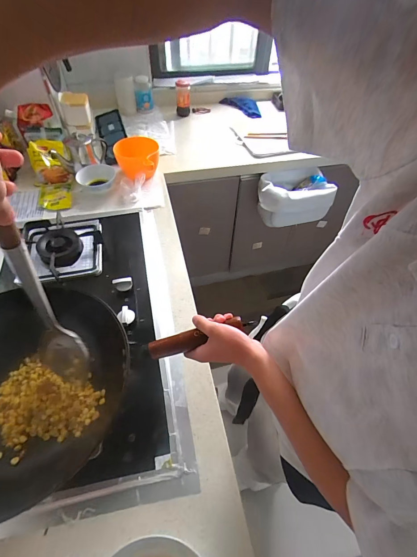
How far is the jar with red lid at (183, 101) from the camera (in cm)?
138.6
